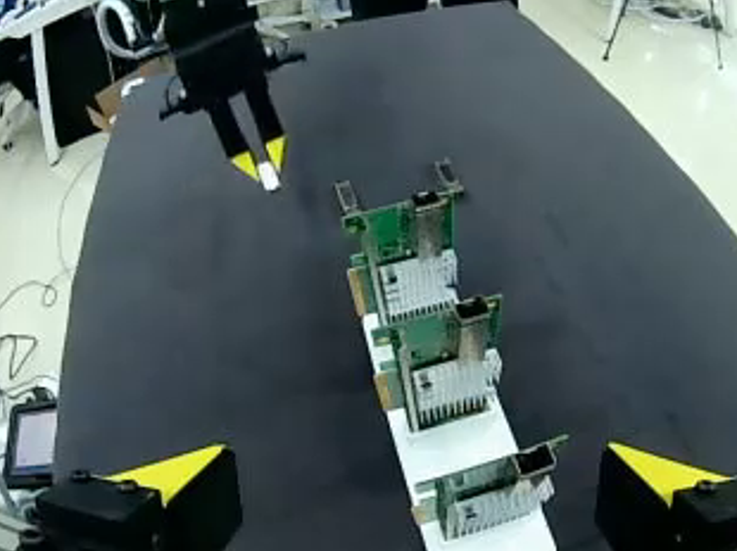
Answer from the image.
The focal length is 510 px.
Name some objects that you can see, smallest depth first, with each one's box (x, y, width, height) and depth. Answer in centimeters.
1. green circuit board: [414, 435, 154, 104], 22.4 cm
2. green circuit board: [373, 294, 131, 134], 23.9 cm
3. green circuit board: [342, 192, 112, 74], 28.9 cm
4. black monitor: [5, 399, 52, 88], 72.3 cm
5. cardboard box: [88, 57, 88, 76], 179.7 cm

